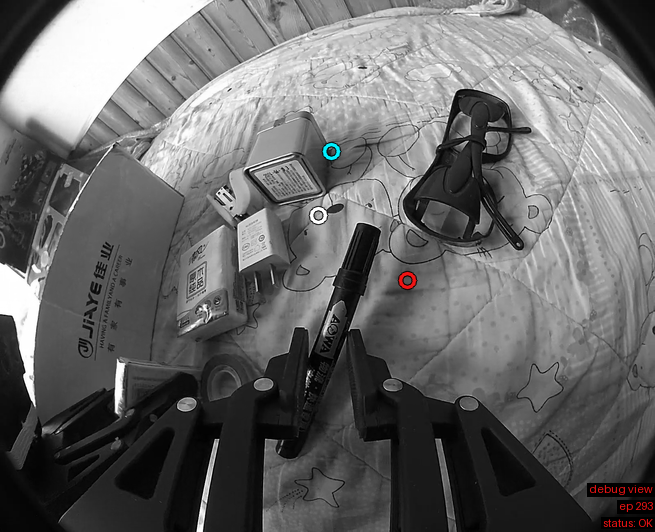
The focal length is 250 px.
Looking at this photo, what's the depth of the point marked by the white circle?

17 cm.

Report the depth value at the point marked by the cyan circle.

19 cm.

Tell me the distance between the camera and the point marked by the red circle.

13 cm.

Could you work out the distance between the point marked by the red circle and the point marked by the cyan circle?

13 cm.

